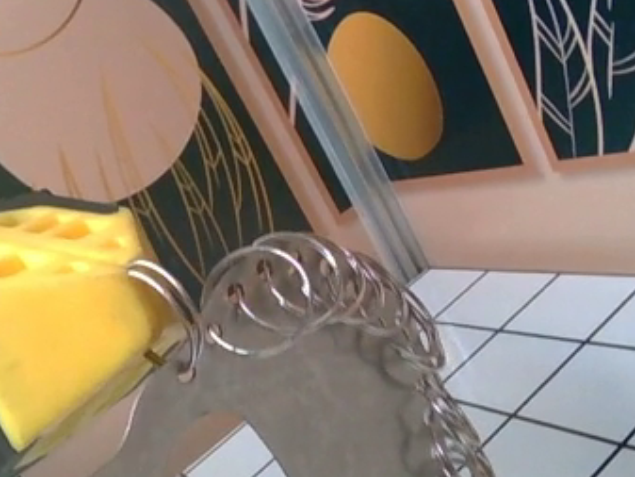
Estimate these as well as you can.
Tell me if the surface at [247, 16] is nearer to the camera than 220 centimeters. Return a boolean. true
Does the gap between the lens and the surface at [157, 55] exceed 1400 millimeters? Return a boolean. false
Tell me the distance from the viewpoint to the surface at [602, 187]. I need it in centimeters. It's 72.1 centimeters away.
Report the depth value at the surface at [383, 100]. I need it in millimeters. 885 millimeters, roughly.
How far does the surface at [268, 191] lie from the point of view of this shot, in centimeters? It's roughly 91.0 centimeters from the lens.
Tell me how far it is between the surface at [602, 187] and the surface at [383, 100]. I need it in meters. Close to 0.273 meters.
